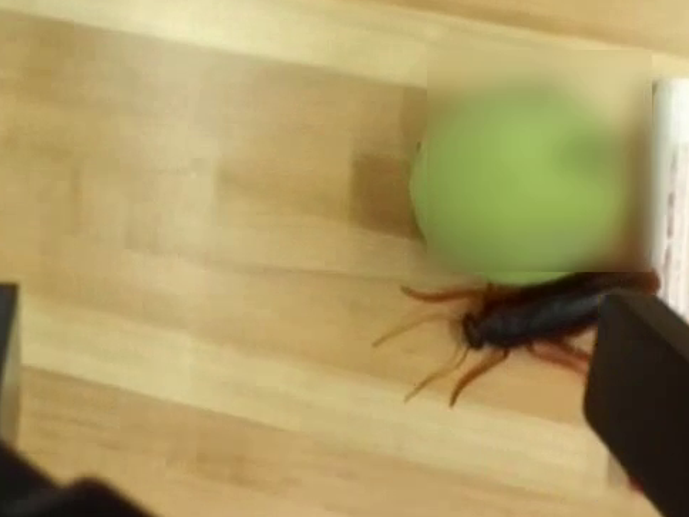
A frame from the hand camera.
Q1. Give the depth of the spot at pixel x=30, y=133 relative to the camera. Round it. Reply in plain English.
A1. Approximately 38 cm.

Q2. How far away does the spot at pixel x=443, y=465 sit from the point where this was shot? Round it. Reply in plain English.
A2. Looks like 40 cm.

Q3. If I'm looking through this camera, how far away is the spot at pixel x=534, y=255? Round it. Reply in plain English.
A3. Looks like 34 cm.

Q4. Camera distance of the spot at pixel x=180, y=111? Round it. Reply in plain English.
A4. Roughly 38 cm.

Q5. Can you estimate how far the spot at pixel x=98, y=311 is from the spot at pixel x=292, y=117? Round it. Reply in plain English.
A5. About 10 cm, straight-line.

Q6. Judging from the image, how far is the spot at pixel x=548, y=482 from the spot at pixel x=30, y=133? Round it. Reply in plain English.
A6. Around 23 cm.

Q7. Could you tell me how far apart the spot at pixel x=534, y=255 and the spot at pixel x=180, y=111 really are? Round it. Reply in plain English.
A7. Roughly 13 cm in a straight line.

